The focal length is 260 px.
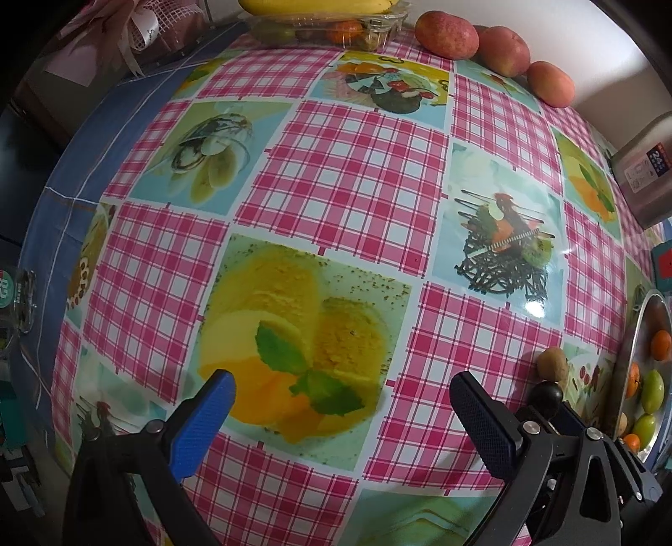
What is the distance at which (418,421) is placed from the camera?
0.431 feet

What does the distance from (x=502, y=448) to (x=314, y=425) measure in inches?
3.93

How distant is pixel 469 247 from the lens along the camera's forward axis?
14.9cm

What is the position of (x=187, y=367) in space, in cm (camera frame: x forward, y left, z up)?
(13.5, 9.4, -4.4)

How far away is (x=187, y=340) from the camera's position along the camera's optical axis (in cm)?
13.8

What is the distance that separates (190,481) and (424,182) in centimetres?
25.9

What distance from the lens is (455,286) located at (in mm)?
145

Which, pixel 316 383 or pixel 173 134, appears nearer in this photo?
pixel 316 383

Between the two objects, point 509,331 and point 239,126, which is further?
point 239,126

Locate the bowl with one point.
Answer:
[630, 337]

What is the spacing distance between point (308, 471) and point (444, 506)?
9.7 cm

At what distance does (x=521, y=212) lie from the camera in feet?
0.505

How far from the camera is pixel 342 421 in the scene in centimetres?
13.1

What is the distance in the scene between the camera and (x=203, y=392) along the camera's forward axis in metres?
0.083

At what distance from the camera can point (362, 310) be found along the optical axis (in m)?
0.142

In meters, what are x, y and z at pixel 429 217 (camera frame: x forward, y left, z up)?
(0.152, -0.056, 0.050)

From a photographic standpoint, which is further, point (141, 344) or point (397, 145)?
point (397, 145)

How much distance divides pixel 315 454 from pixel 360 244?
0.125 meters
